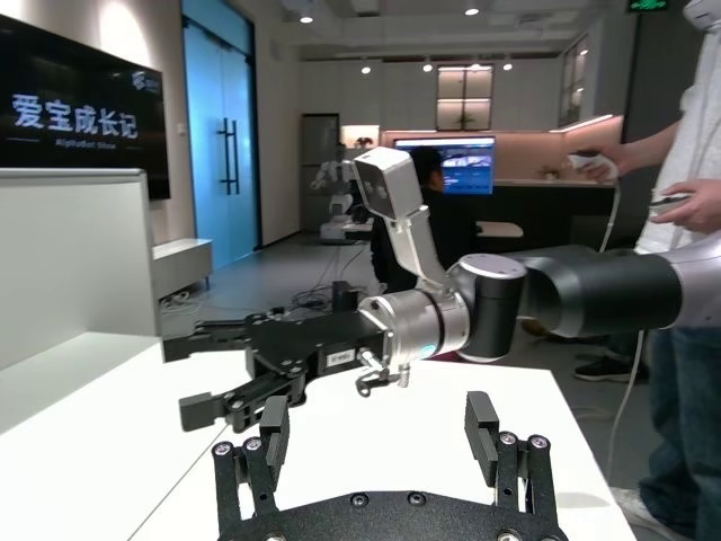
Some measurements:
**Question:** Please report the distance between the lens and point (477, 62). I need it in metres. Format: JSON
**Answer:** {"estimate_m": 5.77}

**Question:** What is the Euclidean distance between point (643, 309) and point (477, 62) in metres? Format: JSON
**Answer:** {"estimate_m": 6.20}

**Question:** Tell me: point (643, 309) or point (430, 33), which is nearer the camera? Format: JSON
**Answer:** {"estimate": "point (643, 309)"}

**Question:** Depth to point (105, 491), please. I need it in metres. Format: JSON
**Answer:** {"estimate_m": 0.44}

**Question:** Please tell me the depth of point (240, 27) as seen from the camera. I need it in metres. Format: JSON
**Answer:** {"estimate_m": 4.75}

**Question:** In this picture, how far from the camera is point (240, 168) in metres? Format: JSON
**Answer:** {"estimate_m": 4.90}

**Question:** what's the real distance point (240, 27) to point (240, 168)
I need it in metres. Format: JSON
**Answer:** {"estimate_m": 1.50}

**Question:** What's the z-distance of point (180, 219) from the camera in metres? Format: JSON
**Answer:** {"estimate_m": 3.96}

